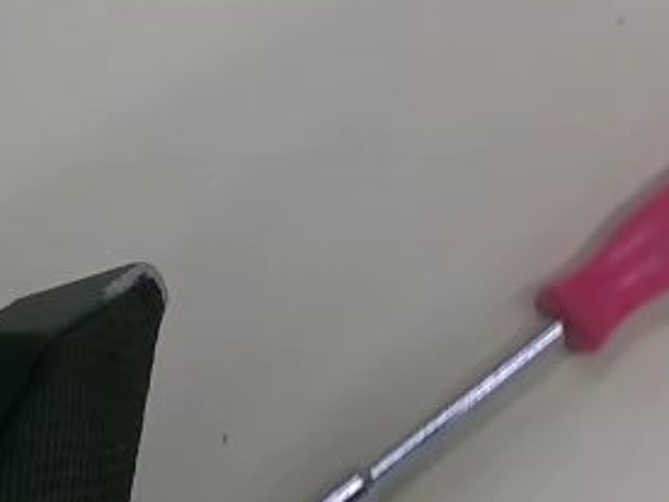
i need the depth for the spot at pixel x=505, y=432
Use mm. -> 206 millimeters
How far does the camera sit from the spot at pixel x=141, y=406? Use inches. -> 3.8 inches
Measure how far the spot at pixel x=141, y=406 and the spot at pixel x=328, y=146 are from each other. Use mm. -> 129 millimeters
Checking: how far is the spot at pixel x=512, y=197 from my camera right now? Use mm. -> 219 millimeters
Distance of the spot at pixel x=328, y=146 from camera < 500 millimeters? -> yes
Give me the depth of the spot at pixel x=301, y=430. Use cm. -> 20.3 centimeters
